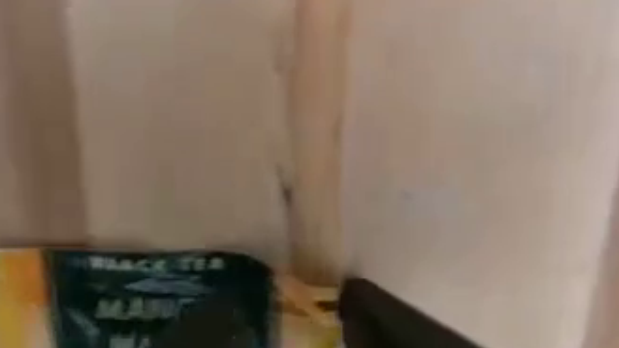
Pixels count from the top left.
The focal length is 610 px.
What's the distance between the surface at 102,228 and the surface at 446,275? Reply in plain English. Close to 0.059 m.
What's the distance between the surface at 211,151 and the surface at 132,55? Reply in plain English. Close to 0.019 m.
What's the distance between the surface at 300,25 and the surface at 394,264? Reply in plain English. Close to 0.042 m.
